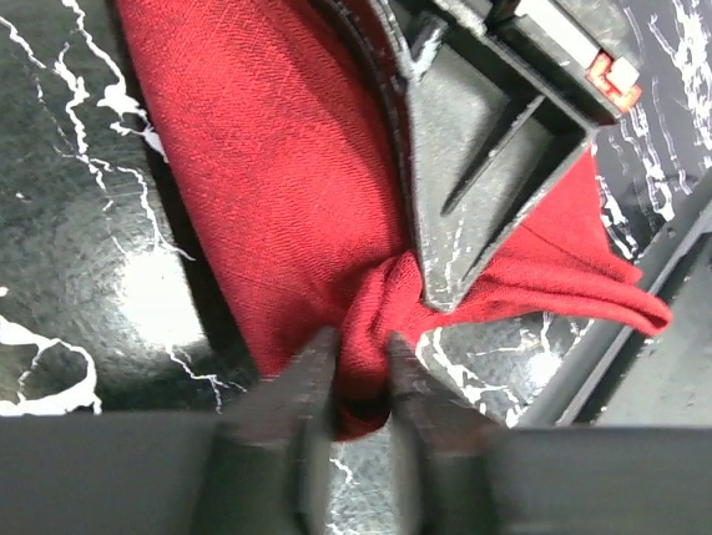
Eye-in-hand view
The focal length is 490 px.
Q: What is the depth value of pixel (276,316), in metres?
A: roughly 0.15 m
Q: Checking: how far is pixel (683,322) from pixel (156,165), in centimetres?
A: roughly 34 cm
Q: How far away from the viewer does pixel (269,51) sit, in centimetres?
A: roughly 16 cm
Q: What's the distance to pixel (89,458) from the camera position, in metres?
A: roughly 0.03 m
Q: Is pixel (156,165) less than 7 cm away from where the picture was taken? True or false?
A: false
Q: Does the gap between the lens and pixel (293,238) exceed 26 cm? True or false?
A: false
